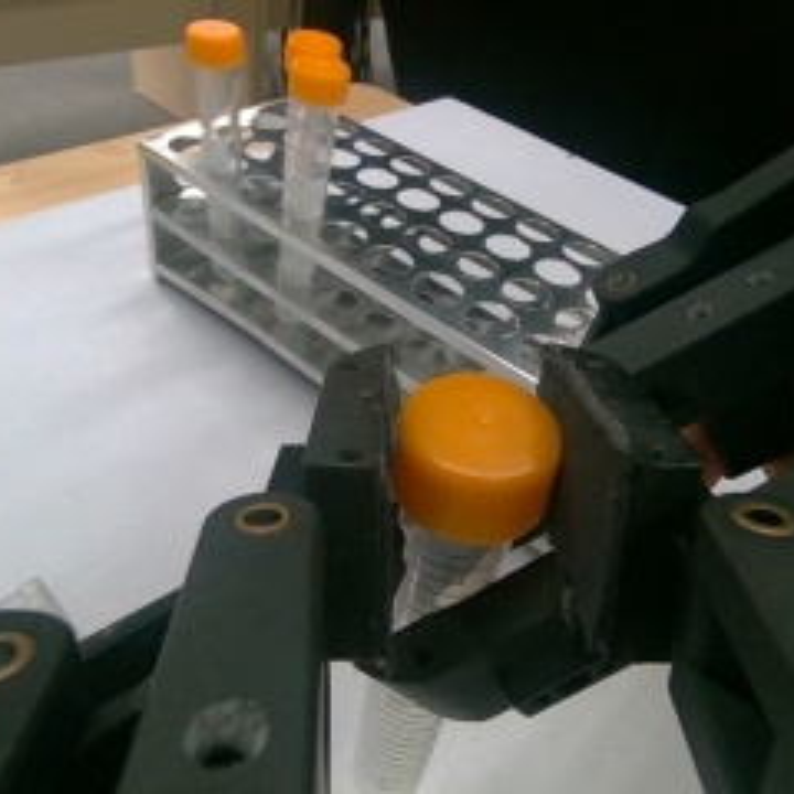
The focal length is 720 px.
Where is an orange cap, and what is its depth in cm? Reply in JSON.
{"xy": [478, 431], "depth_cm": 9.5}
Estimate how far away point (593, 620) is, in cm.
8.0
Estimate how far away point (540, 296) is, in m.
0.26
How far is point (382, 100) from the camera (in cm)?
62.7
